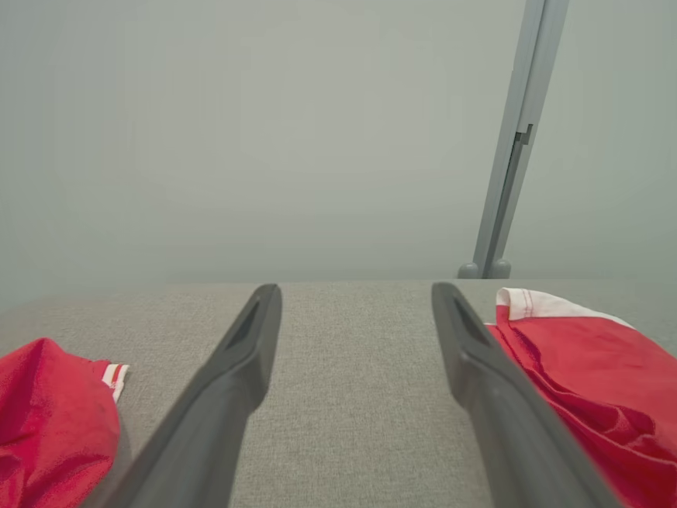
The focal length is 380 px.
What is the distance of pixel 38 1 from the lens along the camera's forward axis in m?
0.52

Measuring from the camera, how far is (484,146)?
64.6 cm

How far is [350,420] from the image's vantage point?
0.25 meters

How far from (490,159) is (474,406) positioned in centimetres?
66.0

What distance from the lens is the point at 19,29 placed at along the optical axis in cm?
53.3

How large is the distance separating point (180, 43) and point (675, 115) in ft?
2.74

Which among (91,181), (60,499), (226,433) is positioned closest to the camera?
(226,433)

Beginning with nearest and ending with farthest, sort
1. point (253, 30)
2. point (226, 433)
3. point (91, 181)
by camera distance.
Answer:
point (226, 433) → point (253, 30) → point (91, 181)

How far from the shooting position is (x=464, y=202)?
0.69 meters

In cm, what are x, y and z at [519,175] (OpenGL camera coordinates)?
(33.4, 14.4, -67.9)

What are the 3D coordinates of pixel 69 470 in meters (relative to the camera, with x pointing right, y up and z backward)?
(-0.131, -0.105, -0.185)

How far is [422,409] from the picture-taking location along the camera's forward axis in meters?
0.25

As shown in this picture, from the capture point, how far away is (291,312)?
372 mm

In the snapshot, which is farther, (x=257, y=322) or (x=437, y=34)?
(x=437, y=34)

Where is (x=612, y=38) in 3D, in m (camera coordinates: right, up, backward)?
(0.443, 0.351, -0.583)

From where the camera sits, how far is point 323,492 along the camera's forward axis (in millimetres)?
206

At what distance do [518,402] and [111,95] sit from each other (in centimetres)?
68.1

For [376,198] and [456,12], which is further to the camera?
[376,198]

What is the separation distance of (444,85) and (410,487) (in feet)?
1.89

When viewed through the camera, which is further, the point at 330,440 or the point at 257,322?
the point at 330,440

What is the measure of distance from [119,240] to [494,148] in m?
0.67

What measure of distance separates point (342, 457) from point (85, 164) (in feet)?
2.03

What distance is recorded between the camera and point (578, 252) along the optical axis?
0.75 m
